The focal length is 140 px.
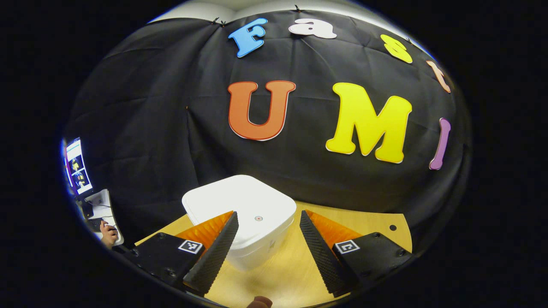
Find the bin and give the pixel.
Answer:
(239, 218)

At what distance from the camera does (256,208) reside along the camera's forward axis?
24.1 centimetres

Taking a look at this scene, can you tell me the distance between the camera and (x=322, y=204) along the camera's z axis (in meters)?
0.596

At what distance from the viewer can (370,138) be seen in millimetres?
394

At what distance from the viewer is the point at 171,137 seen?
0.609 meters

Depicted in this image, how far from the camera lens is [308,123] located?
474 mm

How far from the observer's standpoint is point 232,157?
622 mm

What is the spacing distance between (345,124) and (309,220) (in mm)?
424

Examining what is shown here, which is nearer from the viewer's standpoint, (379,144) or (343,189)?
(379,144)

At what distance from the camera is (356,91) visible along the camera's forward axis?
1.205ft

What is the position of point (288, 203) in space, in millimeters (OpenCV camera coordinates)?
(32, 104, 258)

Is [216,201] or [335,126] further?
[335,126]

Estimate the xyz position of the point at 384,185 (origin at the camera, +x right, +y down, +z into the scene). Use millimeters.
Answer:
(472, 133, 423)

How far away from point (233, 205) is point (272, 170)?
0.342 metres

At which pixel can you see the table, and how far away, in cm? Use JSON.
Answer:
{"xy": [364, 222], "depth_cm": 46.6}

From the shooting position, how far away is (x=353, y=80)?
36.0 centimetres

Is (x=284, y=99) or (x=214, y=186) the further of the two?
(x=284, y=99)

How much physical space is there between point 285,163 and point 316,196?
23.1 centimetres

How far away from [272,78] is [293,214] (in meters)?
0.548
